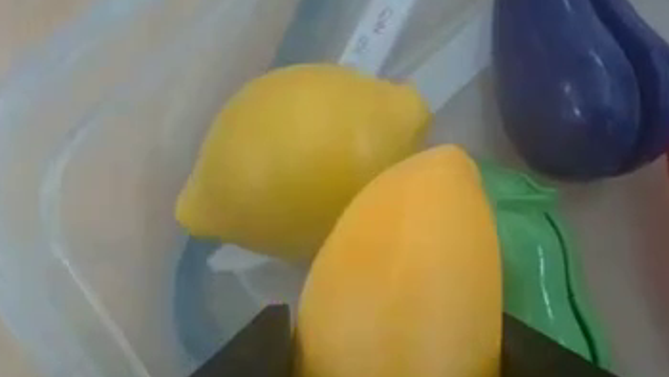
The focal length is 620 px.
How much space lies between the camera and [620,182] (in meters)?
0.165

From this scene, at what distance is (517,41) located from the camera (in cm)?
14.3

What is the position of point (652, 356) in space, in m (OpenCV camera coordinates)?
(0.081, 0.043, 0.157)

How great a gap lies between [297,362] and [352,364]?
0.034 feet

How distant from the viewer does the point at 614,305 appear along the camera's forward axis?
16.0 centimetres

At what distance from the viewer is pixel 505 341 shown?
0.086 metres

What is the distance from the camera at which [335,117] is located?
136 millimetres

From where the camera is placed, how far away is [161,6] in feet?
0.643

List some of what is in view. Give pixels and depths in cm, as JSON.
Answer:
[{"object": "green cucumber", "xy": [543, 272], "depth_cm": 12.2}, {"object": "yellow banana", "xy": [400, 358], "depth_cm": 8.1}, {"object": "purple eggplant", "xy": [585, 41], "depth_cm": 13.7}, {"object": "lemon", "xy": [299, 152], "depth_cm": 13.4}]

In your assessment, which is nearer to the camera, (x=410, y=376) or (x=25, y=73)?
(x=410, y=376)

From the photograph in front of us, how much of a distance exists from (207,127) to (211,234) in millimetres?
49

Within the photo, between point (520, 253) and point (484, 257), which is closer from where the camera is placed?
point (484, 257)

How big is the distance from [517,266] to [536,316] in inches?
0.40

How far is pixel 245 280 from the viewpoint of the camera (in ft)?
0.569

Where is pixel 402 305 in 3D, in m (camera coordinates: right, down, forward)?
(0.009, 0.016, 0.084)

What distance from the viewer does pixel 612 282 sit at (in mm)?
161

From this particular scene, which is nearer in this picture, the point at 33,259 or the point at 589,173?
the point at 589,173
